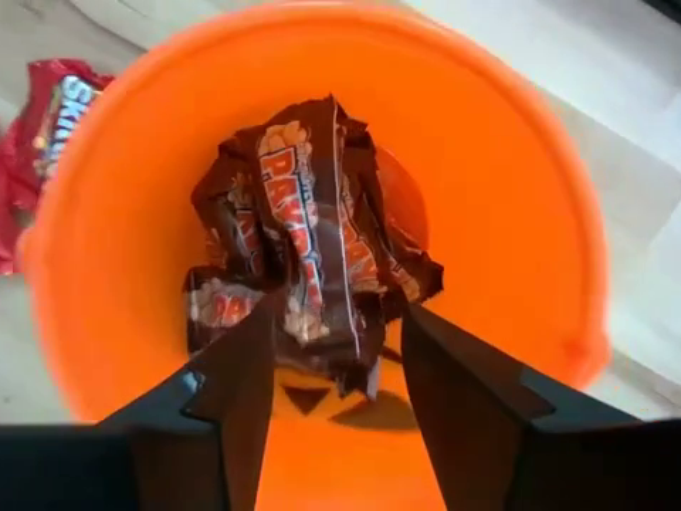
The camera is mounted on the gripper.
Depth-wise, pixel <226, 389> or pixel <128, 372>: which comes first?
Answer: pixel <226, 389>
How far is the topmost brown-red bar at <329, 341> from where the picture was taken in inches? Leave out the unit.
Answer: 6.2
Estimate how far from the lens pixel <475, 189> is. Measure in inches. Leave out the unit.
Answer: 6.3
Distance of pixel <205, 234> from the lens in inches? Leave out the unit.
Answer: 7.7
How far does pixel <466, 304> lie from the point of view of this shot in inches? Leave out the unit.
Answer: 7.1
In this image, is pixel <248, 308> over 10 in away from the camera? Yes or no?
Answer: no
